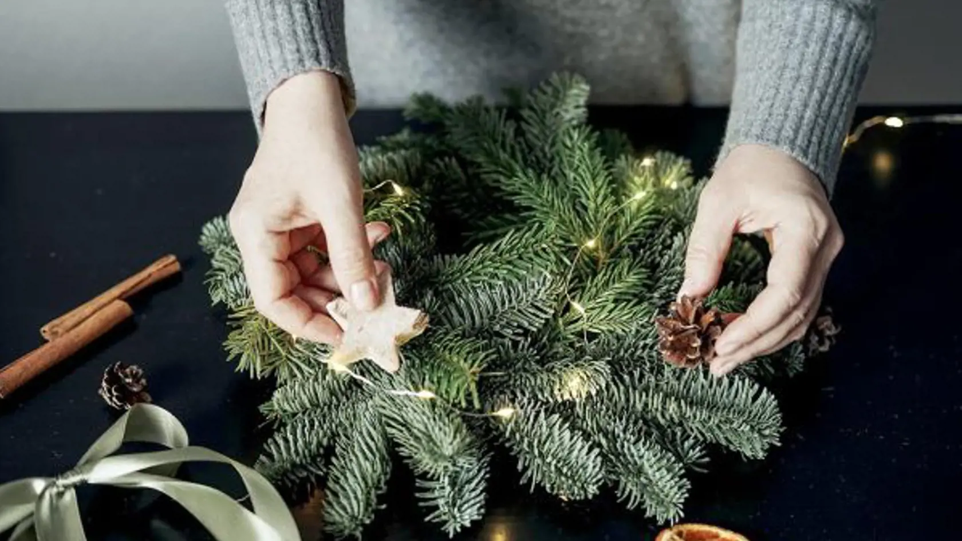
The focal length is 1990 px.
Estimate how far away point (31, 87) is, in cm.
152.7
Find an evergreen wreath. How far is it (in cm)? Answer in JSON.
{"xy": [513, 324], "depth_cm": 115.6}
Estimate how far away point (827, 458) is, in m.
1.157
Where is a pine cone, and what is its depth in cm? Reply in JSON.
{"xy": [689, 333], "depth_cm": 111.1}
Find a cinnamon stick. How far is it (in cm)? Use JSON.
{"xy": [111, 296], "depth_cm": 126.6}
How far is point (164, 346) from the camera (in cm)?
124.1
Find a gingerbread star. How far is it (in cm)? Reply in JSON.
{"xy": [375, 328], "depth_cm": 110.9}
